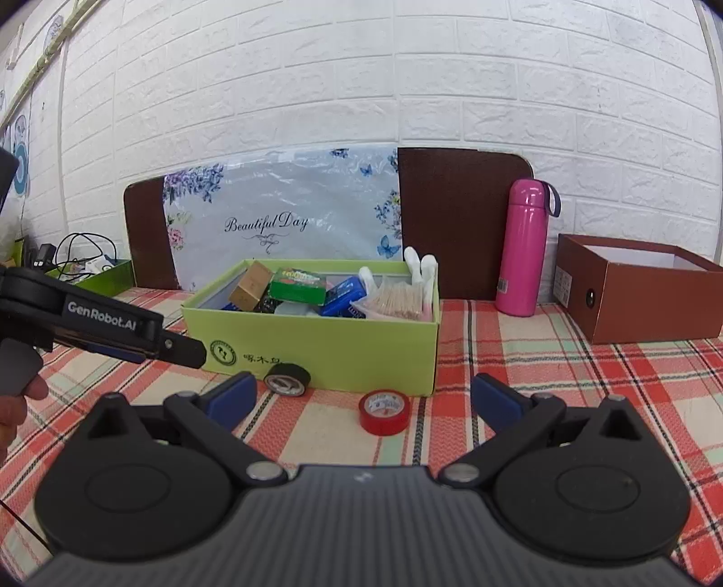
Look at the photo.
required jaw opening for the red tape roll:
0.04 metres
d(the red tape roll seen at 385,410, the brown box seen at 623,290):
0.32 metres
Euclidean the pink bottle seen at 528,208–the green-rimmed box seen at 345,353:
0.32 metres
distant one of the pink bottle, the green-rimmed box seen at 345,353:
The pink bottle
